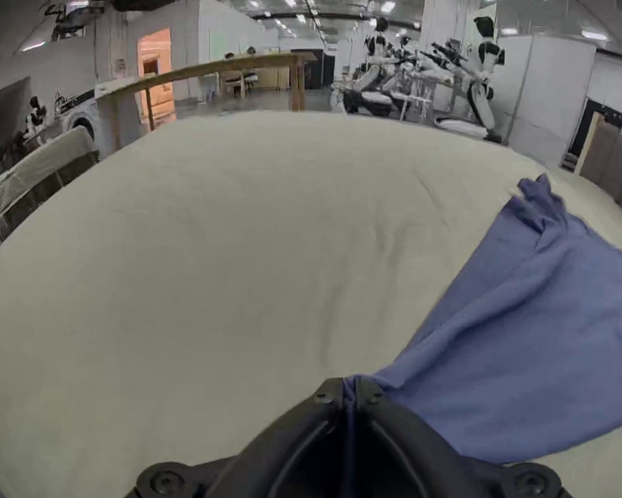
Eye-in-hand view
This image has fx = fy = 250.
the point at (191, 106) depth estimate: 5284 mm
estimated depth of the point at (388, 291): 187 mm
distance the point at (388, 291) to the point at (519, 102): 3685 mm
